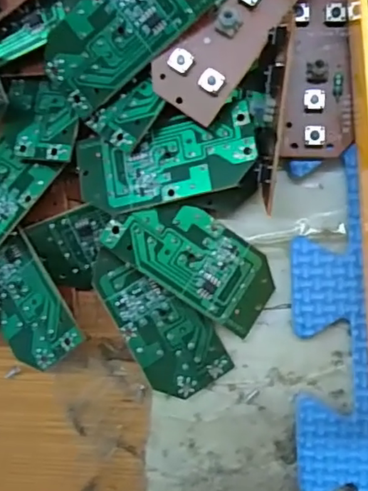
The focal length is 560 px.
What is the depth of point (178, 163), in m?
0.181
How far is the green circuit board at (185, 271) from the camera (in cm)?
19.0
